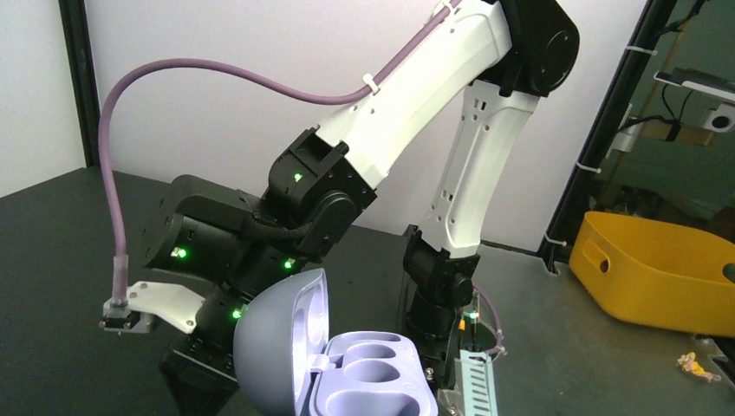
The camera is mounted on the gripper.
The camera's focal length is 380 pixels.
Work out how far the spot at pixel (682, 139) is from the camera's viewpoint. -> 69.7 cm.
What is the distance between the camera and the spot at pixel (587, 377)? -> 51.7 cm.
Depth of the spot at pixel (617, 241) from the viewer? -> 77.0 cm.
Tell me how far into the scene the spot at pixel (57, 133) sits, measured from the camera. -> 77.0 cm.
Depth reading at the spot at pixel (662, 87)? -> 62.6 cm.
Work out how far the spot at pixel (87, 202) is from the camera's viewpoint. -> 69.0 cm.
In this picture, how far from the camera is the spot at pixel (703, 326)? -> 62.2 cm.
